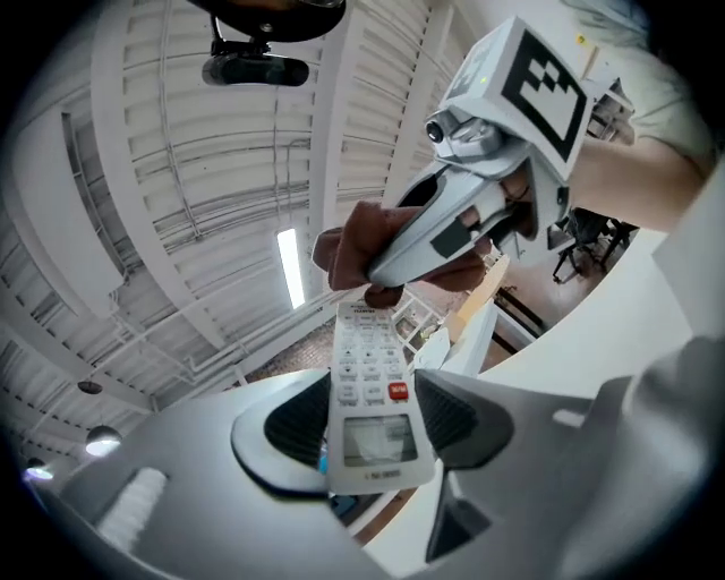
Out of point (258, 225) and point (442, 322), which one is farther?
point (258, 225)

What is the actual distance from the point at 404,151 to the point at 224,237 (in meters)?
2.933

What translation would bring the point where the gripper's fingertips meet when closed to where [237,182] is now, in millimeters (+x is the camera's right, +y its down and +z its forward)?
(-1282, -1073, 1189)

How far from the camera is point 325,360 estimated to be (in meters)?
2.623

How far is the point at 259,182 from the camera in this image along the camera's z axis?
1470 millimetres

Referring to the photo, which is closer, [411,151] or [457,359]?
[457,359]

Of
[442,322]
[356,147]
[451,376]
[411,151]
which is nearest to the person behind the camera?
[451,376]

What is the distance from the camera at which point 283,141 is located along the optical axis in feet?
4.412

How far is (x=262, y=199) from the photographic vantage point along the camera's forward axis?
1593 millimetres

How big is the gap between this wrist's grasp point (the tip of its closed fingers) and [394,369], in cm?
1.6

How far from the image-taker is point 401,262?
4.34 inches

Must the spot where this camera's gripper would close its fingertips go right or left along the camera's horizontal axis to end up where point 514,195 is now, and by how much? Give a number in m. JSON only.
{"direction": "right", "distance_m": 0.076}

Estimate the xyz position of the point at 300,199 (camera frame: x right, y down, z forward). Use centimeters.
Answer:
(-83.3, -109.0, 194.7)

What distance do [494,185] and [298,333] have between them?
3.187m

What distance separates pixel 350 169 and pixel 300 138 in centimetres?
86.8

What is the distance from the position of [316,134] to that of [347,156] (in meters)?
0.627

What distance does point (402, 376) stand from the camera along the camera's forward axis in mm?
94

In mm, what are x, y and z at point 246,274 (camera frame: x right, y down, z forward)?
(-1584, -156, 1984)

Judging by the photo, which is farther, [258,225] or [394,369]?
[258,225]

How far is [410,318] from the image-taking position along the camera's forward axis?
3341 mm

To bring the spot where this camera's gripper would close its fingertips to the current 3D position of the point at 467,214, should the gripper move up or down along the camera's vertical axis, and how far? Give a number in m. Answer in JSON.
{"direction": "up", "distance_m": 0.093}

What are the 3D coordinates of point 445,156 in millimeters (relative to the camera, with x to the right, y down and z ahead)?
(63, -105, 113)

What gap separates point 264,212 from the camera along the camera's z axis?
67.02 inches

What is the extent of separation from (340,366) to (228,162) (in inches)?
79.14

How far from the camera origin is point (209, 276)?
1595 mm

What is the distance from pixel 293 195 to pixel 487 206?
7.437 ft

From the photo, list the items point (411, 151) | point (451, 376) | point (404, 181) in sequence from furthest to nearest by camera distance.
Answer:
point (404, 181), point (411, 151), point (451, 376)
